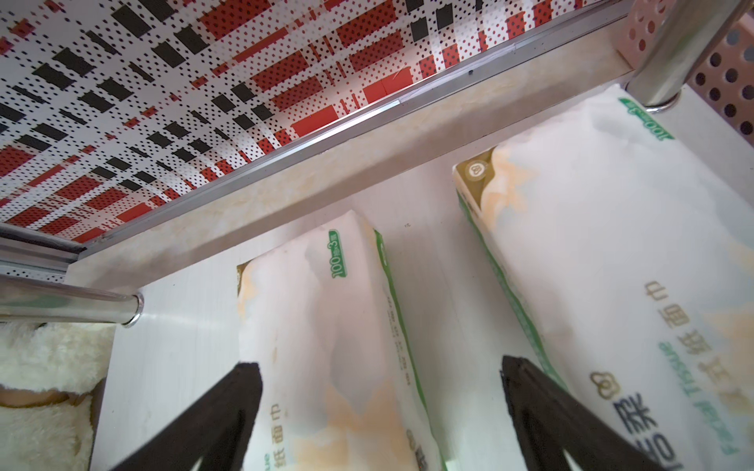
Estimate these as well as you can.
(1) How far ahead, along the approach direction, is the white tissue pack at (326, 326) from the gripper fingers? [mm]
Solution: 33mm along the approach axis.
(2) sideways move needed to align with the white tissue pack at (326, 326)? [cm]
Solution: Best guess: 2.6cm left.
